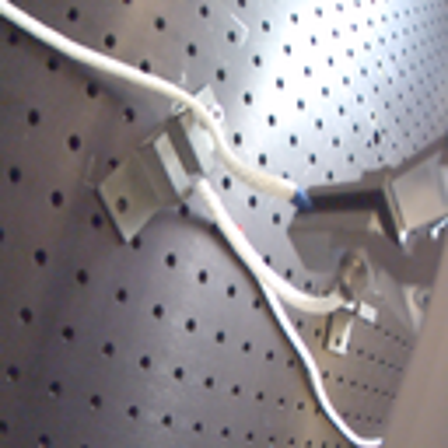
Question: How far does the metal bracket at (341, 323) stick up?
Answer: 2.8 cm.

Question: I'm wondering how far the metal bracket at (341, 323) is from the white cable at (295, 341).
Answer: 6.2 cm.

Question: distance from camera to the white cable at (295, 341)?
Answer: 27.7 cm.

